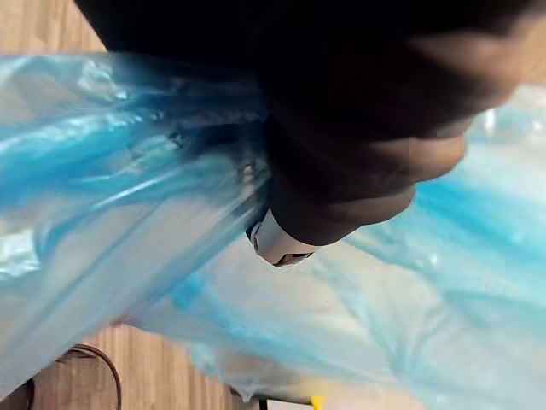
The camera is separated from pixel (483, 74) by 0.053 m.
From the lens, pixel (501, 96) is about 0.061 m away.
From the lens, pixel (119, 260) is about 0.178 m away.
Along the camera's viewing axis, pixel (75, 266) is 0.165 m out.
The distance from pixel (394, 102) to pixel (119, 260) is 0.188 m.
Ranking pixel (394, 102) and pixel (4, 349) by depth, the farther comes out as pixel (4, 349).
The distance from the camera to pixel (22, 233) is 0.144 m.
